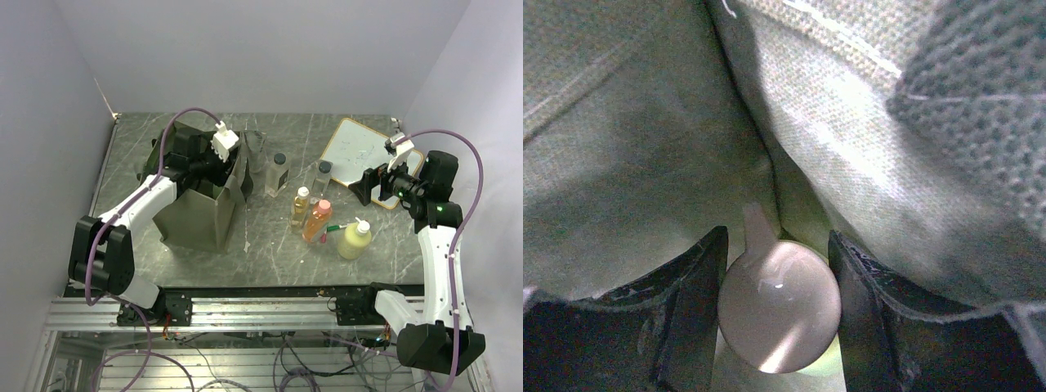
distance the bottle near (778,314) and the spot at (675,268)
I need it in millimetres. Around 40 mm
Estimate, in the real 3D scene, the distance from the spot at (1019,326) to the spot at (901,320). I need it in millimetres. Around 30 mm
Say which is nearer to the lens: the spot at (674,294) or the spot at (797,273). The spot at (674,294)
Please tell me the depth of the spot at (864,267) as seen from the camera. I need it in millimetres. Around 102 mm
